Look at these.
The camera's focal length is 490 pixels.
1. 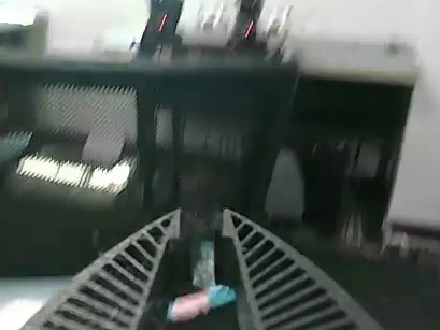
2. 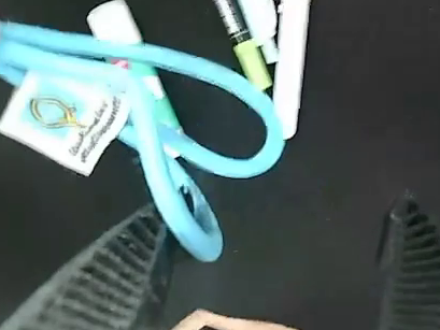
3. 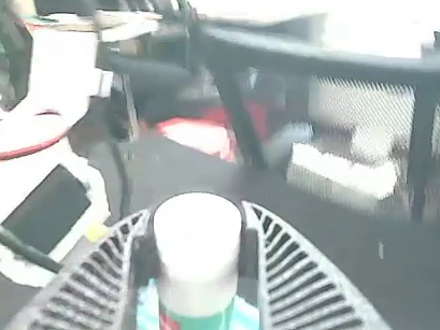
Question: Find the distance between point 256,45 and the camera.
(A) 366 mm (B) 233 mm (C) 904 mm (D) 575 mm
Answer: (D)

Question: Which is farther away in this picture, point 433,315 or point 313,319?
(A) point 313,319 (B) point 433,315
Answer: (B)

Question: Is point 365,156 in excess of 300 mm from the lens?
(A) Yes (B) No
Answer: (A)

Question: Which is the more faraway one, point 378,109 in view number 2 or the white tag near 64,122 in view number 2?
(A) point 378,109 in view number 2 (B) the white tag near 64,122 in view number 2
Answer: (A)

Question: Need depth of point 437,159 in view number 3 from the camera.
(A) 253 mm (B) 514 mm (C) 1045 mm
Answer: (B)

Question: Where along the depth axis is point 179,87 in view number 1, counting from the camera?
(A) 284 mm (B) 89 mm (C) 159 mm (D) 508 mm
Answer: (D)

